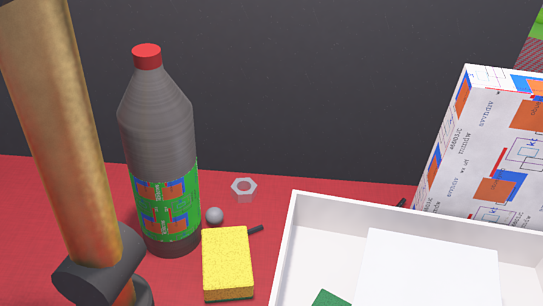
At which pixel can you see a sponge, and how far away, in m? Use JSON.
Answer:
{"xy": [226, 265], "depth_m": 0.597}

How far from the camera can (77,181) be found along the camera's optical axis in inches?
14.89

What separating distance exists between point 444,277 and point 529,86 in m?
0.243

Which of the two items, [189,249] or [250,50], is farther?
[250,50]

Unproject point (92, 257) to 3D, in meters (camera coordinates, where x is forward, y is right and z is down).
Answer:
(0.446, -0.181, 0.105)

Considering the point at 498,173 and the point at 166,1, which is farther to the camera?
the point at 166,1

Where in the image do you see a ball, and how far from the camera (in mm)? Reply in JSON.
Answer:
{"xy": [214, 216], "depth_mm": 674}

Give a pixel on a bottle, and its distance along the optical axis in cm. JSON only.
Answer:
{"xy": [160, 156], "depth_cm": 51.4}

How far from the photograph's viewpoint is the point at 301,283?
2.032ft

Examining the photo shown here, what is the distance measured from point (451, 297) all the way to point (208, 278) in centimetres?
29.7

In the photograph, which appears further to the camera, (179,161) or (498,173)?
(498,173)

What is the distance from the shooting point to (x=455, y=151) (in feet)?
1.858

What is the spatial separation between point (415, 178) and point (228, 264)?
627 millimetres

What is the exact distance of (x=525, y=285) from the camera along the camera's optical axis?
63.6cm

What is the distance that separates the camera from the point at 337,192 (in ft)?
2.498

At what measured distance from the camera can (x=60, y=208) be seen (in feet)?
1.306

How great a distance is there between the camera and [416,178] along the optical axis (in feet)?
3.498

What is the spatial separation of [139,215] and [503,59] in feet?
2.378

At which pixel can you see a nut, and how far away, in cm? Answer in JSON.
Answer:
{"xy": [243, 185], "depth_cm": 75.0}

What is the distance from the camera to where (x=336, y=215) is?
2.183ft

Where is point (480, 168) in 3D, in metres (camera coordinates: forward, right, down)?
(0.576, 0.273, 0.020)
